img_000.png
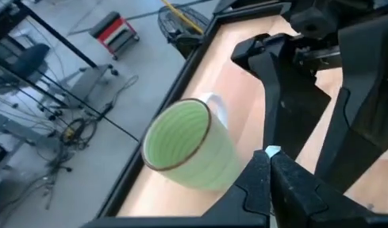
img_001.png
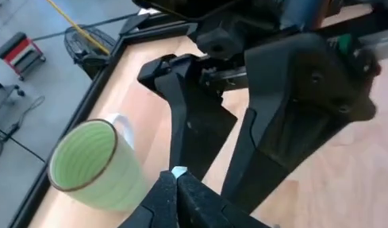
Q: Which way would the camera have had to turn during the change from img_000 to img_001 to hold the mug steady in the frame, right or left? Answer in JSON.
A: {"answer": "left"}
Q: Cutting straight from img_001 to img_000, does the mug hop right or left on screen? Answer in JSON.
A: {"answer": "right"}
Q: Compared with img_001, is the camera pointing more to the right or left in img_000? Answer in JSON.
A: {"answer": "left"}
